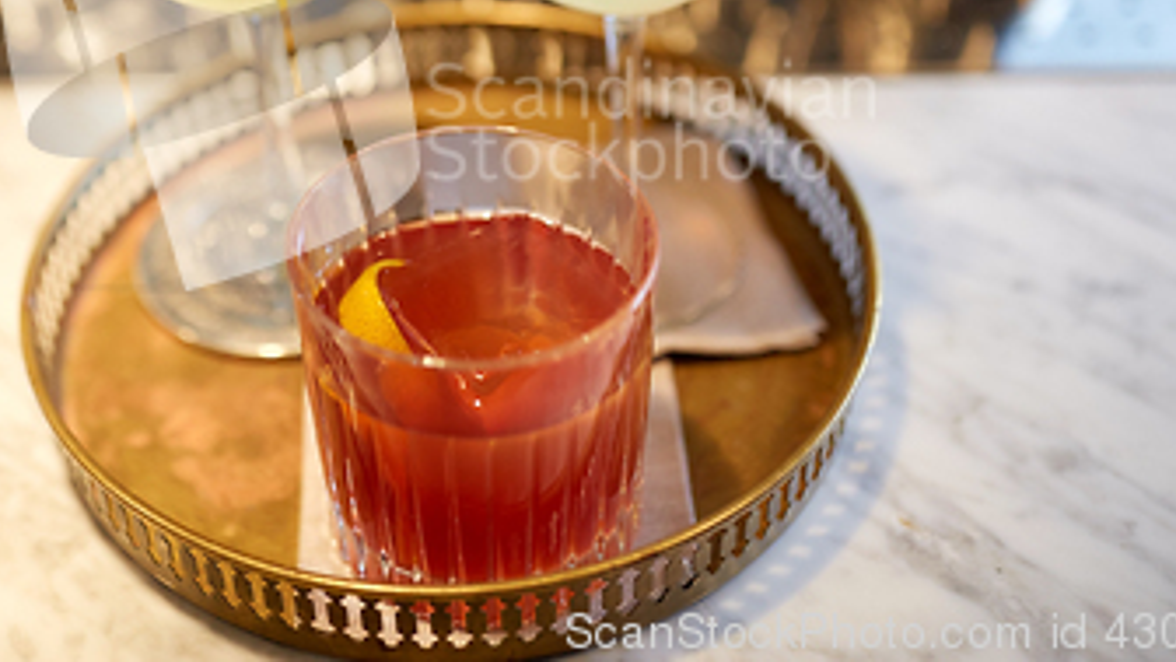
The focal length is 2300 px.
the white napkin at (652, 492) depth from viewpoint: 557 mm
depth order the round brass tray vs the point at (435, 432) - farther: the round brass tray
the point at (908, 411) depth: 583 mm
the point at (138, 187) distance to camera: 662 mm
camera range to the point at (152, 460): 579 mm
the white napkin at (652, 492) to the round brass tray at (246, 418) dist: 106 mm
